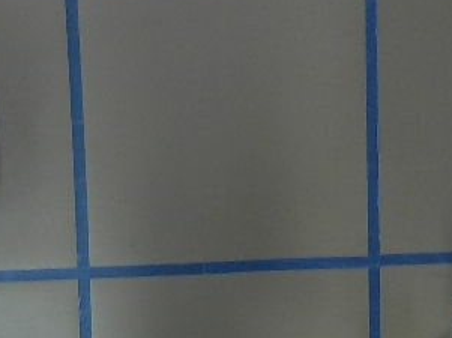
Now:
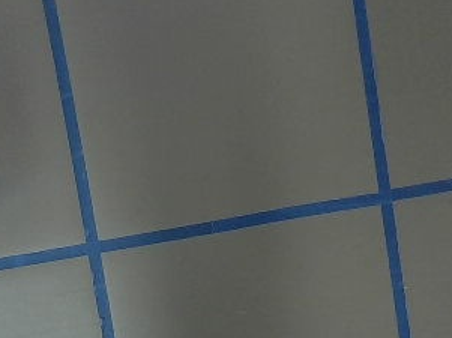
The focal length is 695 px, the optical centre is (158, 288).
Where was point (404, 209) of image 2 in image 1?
[390, 275]
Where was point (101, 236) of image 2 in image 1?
[92, 262]
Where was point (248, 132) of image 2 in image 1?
[248, 181]
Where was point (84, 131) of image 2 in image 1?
[90, 158]
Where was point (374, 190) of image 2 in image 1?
[364, 253]
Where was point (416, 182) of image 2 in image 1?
[404, 250]
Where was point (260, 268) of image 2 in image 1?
[243, 314]
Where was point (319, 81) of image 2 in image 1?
[323, 141]
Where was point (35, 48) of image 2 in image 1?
[52, 72]
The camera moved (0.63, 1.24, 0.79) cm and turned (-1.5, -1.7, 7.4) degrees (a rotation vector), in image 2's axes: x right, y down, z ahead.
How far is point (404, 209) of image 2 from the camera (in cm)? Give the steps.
Match in image 1: (390, 275)
Lens distortion: small
With the camera's turn undone = (390, 275) rotated by (1.5, 1.7, -7.4) degrees = (409, 225)
Disparity in y = 225 − 209 = 16 px
Pixels from centre = 225 − 288 = -63 px
Depth = (focal length × move down − pixels from centre × move ahead) / disparity = (695 × 1.24 − (-63) × 0.79) / 16 = (861.8 − (-49.77)) / 16 = 911.57 / 16 = 57.0 cm
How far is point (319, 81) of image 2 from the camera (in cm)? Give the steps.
Match in image 1: (323, 141)
Lens distortion: small
With the camera's turn undone = (323, 141) rotated by (1.5, 1.7, -7.4) degrees = (324, 99)
Disparity in y = 99 − 81 = 18 px
Pixels from centre = 99 − 288 = -189 px
Depth = (focal length × move down − pixels from centre × move ahead) / disparity = (695 × 1.24 − (-189) × 0.79) / 18 = (861.8 − (-149.31)) / 18 = 1011.11 / 18 = 56.2 cm
